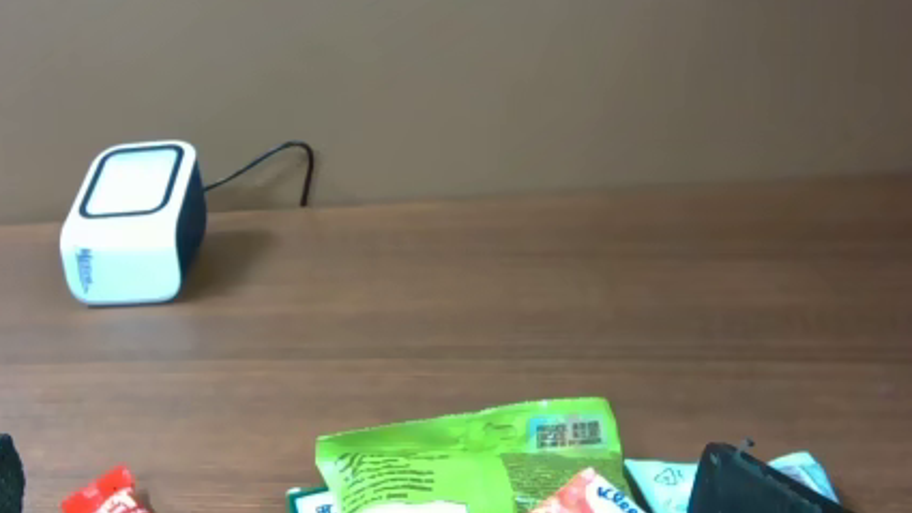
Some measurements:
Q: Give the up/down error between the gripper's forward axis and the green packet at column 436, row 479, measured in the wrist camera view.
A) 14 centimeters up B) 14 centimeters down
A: B) 14 centimeters down
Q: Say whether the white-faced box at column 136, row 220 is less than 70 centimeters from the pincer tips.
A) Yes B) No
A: A) Yes
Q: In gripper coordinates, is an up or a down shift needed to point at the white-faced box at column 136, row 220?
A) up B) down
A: B) down
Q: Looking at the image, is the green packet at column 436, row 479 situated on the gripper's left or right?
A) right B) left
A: A) right
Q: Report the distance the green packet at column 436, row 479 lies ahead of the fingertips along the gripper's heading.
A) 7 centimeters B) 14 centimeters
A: B) 14 centimeters
